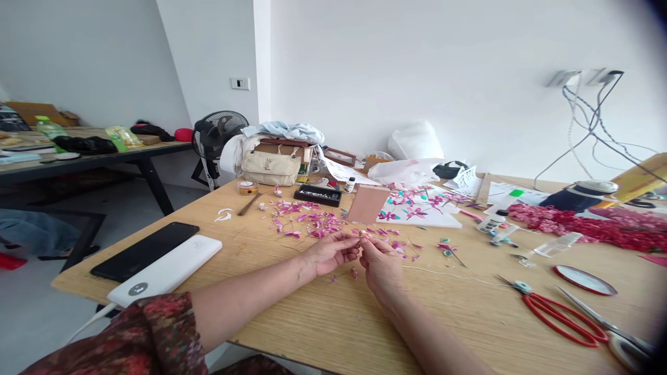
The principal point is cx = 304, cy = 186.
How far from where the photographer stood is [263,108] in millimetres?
1066

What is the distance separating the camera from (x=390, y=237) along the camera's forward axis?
42.6cm

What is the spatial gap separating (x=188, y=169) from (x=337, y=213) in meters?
2.094

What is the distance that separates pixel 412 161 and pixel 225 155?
846mm

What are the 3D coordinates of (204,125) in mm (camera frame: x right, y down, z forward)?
(-539, -435, 877)

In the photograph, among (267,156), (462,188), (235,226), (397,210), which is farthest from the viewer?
(462,188)

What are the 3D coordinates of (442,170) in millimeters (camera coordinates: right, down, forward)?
(837, -130, 986)

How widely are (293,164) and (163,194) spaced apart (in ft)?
3.733

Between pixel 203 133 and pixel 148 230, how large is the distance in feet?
2.315

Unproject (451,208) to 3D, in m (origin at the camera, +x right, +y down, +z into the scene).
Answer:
(0.488, 0.095, 0.541)

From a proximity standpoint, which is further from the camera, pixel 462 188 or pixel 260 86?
pixel 260 86

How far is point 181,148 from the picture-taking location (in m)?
1.123

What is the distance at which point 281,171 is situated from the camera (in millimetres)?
618

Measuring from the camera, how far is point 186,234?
38.0 centimetres

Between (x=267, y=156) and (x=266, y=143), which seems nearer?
(x=267, y=156)

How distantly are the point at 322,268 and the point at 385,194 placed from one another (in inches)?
10.53

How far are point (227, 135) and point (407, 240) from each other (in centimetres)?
110.6

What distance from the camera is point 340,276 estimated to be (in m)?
0.309

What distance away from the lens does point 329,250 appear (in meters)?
0.285

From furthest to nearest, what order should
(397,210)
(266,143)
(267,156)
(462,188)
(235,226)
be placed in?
1. (462,188)
2. (266,143)
3. (267,156)
4. (397,210)
5. (235,226)

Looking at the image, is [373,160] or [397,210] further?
[373,160]

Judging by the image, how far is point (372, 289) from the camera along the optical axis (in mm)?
262

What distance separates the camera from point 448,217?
51.2 cm
